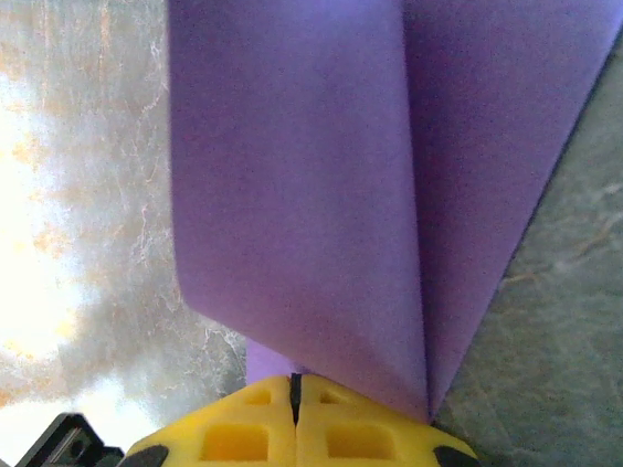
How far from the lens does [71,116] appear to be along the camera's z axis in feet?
0.793

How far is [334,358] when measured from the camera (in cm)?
7.3

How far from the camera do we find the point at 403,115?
0.193ft

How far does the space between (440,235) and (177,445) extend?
0.163ft

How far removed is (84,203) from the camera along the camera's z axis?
0.258 meters

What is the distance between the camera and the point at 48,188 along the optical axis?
372 millimetres

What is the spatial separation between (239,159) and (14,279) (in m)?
0.715

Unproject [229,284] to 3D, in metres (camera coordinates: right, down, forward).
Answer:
(-0.014, 0.008, 0.070)

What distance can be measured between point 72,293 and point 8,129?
1.070 feet

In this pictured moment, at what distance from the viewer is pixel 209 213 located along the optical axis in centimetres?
6.6

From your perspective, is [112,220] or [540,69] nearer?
[540,69]

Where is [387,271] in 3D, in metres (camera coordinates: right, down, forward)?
(0.011, 0.005, 0.063)

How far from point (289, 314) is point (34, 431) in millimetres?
748

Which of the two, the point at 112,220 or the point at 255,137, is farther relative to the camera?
the point at 112,220

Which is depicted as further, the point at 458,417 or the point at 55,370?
the point at 55,370

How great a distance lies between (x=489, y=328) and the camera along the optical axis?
5.9cm

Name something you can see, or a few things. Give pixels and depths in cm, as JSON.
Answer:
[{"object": "paper", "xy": [307, 173], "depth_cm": 6.3}]

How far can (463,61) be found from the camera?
5.4 centimetres
